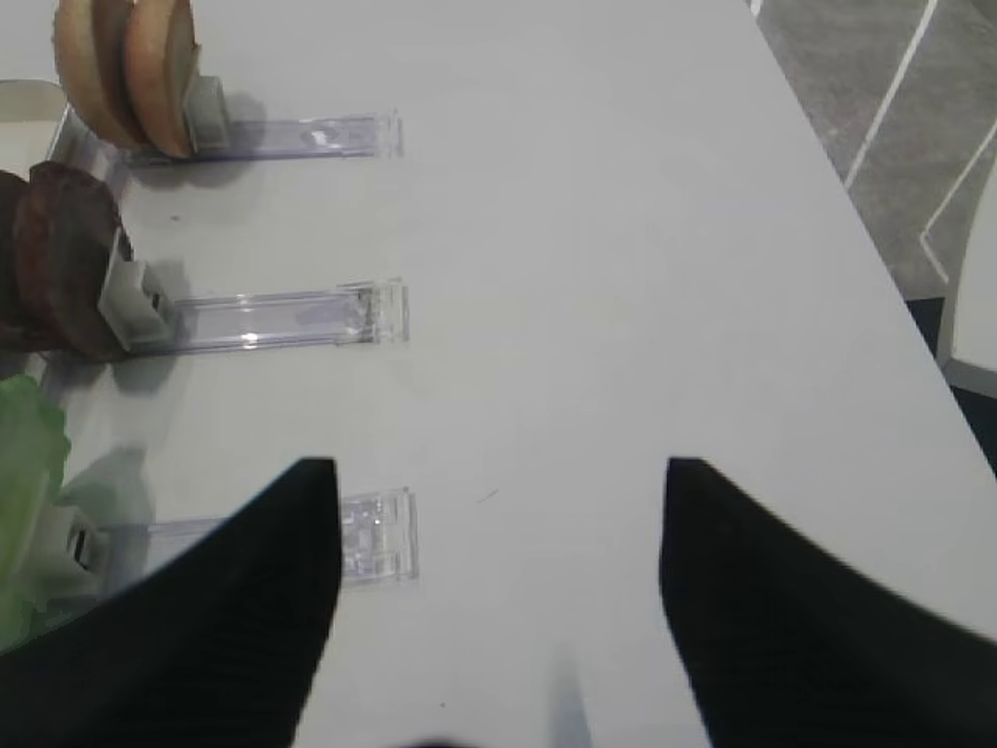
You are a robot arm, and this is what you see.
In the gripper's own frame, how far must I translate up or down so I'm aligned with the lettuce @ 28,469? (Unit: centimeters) 7.5 centimeters down
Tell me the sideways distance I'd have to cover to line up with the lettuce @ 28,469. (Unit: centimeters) 17.1 centimeters to the left
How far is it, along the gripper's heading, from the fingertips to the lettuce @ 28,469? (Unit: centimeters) 14.0 centimeters
